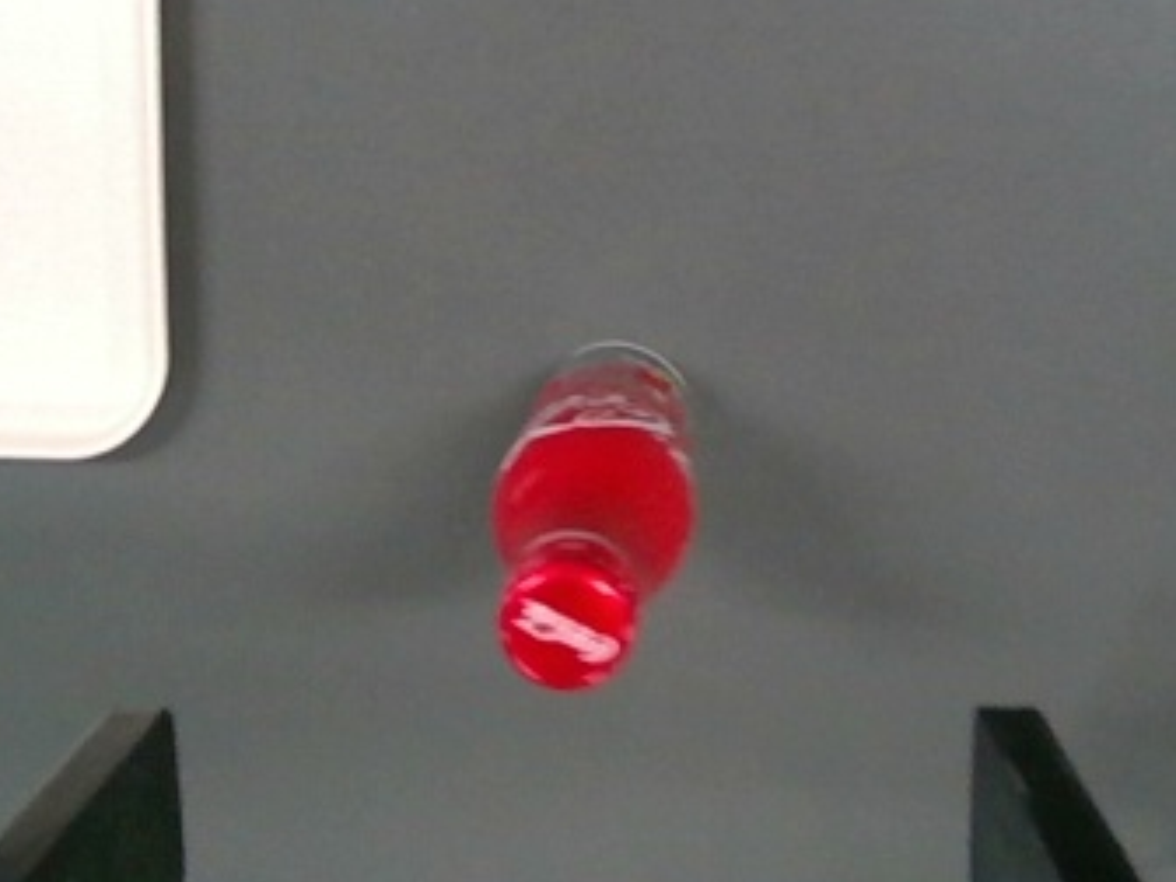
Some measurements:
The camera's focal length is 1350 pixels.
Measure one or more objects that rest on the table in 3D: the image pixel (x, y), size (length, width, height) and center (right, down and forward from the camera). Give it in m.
- red bottle: [593, 502], [0.047, 0.042, 0.171], [0.003, 0.004, 0.367] m

